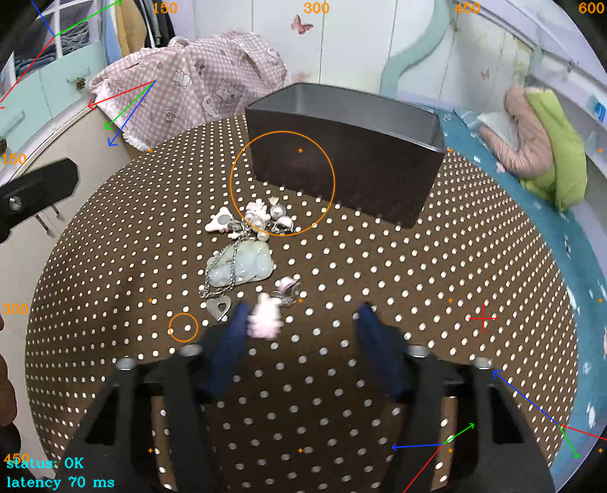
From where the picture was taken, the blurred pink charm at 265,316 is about 12cm away.
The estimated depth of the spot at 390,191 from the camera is 15cm.
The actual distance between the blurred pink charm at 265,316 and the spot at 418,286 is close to 10cm.
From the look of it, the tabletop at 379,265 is 14cm from the camera.
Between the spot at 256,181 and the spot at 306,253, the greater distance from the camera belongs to the spot at 256,181.
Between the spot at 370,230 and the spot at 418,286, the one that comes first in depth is the spot at 418,286.
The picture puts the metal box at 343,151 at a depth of 14cm.
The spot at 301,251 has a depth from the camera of 15cm.
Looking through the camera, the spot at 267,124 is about 15cm away.
